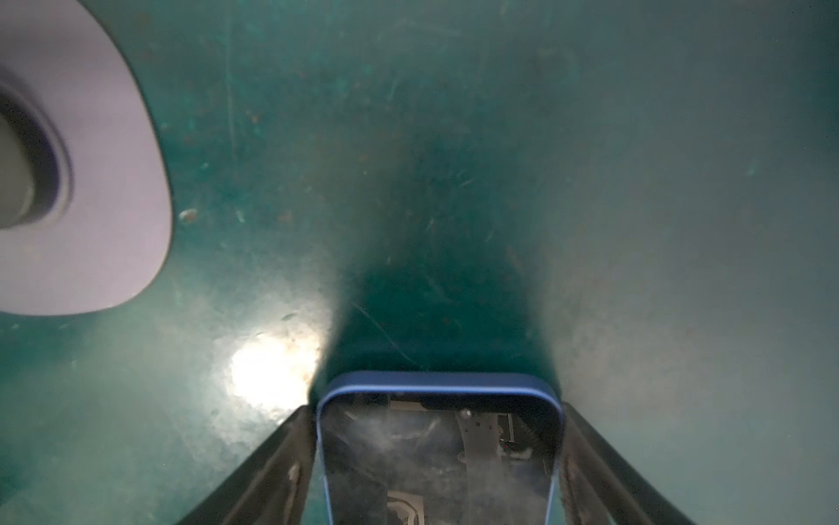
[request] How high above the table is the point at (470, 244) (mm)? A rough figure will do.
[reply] Its height is 0 millimetres.
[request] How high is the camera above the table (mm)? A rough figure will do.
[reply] The camera is at 81 millimetres.
